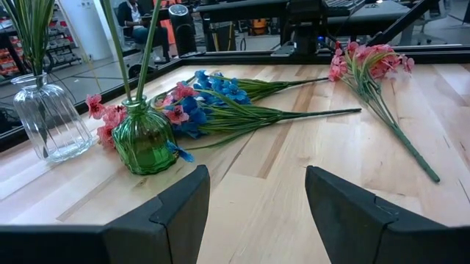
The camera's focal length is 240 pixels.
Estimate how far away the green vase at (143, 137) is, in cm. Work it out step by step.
Actual span ≈ 8.3 cm
Endpoints: (133, 101), (154, 173)
Span in pixels = sqrt((154 - 133)^2 + (173 - 101)^2) = 75 px
Depth = focal length * actual span / span in pixels = 240 * 8.3 / 75 = 26.6 cm
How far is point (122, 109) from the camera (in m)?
0.30
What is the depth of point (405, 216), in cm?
6.2
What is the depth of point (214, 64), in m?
0.69
